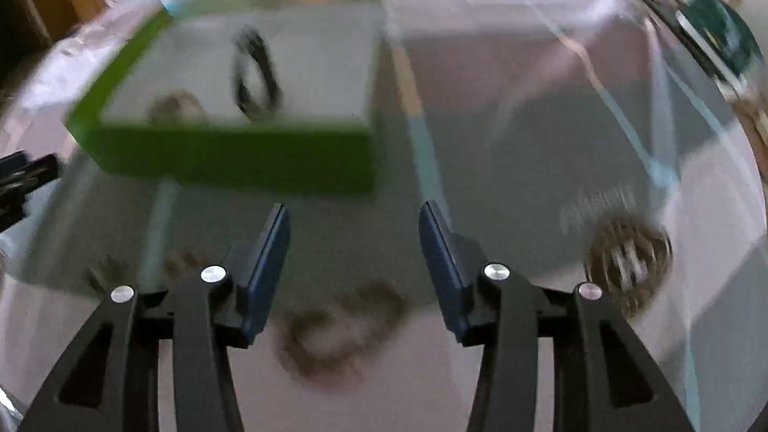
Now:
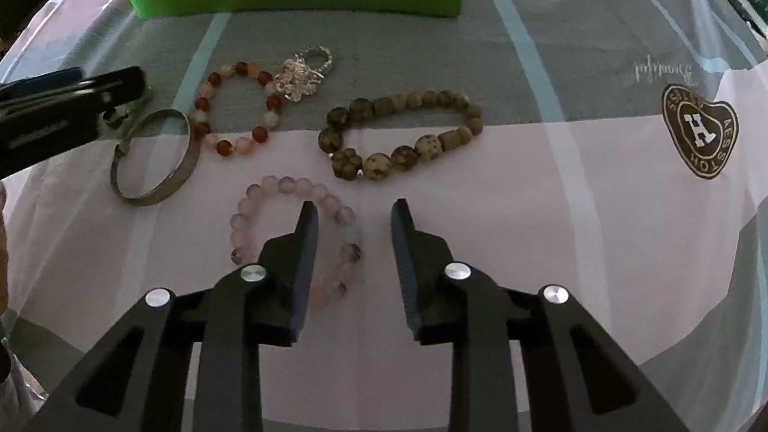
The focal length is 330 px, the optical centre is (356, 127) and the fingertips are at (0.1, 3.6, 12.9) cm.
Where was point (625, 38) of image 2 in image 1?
[558, 177]
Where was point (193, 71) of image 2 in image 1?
[147, 253]
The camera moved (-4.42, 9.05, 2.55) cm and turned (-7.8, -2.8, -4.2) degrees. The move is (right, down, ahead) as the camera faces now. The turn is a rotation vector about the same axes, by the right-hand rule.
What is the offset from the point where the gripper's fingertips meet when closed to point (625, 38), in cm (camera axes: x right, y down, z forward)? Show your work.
Match in image 1: (558, 177)
Lens distortion: too large to triangulate
Depth by eye ~ 18.5 cm
Right of the camera ~ 20.9 cm
Down from the camera ~ -6.9 cm
Offset = (right, down, depth) - fingertips = (20.9, -6.9, 18.5) - (0.1, 3.6, 12.9) = (20.8, -10.5, 5.6) cm
Between the fingers? no
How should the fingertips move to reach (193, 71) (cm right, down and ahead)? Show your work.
Match in image 1: (147, 253)
Lens distortion: too large to triangulate
Depth by eye ~ 19.4 cm
Right of the camera ~ -10.7 cm
Down from the camera ~ -3.7 cm
Offset = (right, down, depth) - fingertips = (-10.7, -3.7, 19.4) - (0.1, 3.6, 12.9) = (-10.8, -7.3, 6.5) cm
Between the fingers? no
